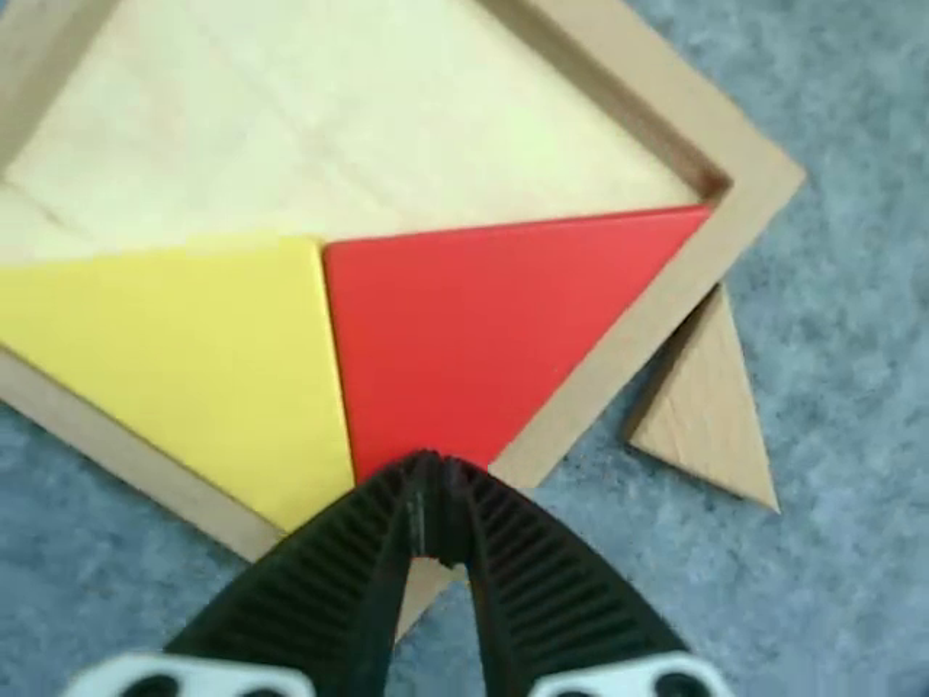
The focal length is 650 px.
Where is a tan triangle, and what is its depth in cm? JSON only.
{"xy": [694, 420], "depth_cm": 12.2}
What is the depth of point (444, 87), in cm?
11.5
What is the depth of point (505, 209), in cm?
11.9
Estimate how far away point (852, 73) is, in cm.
12.0
